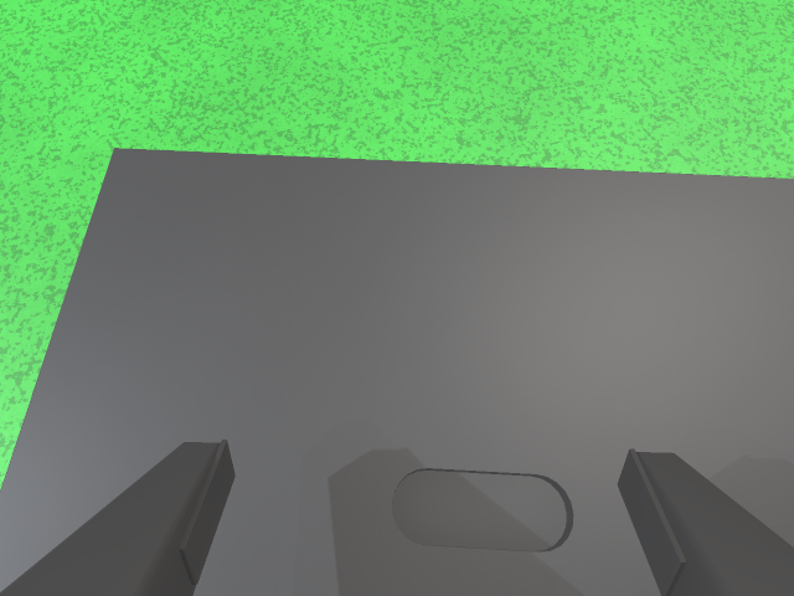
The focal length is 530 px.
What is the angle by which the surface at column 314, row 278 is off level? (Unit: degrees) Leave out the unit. 0
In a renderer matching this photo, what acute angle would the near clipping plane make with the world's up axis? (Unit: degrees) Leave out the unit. 67
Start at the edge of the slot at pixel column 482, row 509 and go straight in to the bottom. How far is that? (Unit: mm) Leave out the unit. 5
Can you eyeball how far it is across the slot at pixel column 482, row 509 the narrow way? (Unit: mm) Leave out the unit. 15
